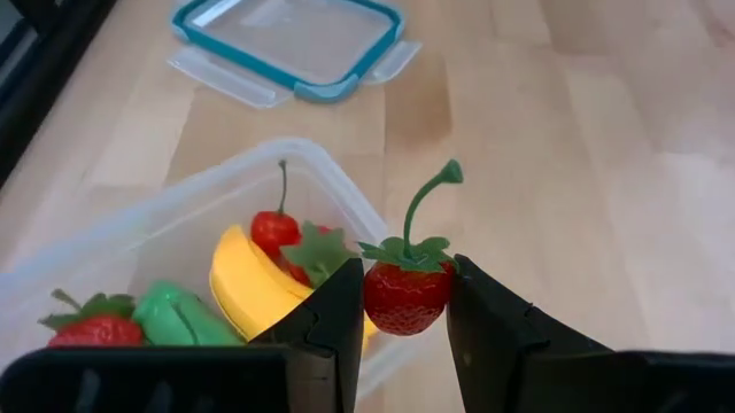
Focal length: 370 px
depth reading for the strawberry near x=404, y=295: 8.8 centimetres
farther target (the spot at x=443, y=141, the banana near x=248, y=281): The spot at x=443, y=141
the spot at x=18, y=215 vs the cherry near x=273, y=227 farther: The spot at x=18, y=215
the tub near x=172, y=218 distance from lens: 17.7 centimetres
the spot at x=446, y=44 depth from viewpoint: 30.9 centimetres
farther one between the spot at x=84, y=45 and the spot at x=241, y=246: The spot at x=84, y=45
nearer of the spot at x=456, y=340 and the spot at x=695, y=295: The spot at x=456, y=340
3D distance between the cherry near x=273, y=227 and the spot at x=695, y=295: 23.5 centimetres
